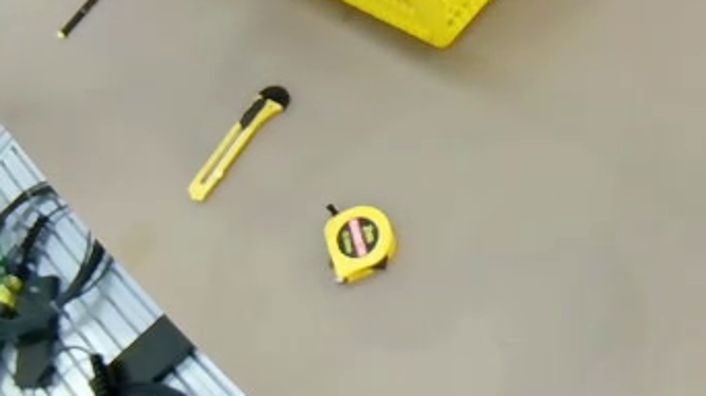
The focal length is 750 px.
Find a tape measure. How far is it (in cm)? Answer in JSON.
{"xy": [356, 238], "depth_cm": 64.6}
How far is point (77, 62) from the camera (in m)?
0.866
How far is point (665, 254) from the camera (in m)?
0.604
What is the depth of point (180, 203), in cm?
73.1
